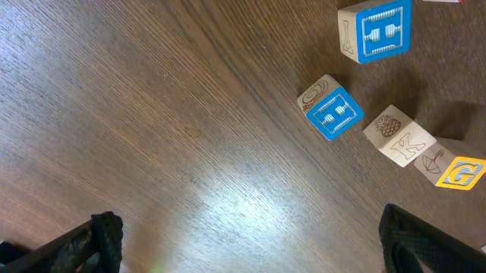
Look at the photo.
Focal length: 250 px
Q1. can u tell if the cube at column 451, row 163 is left or right of gripper
A1. right

Q2. Tell me the sideways offset of the plain wooden block at column 397, row 136 relative to the end effector. I need it in cm. Use signs: + is right.
A2. +11.0

Q3. how far do the fingers have to go forward to get to the plain wooden block at column 397, row 136
I need it in cm.
A3. 8.6

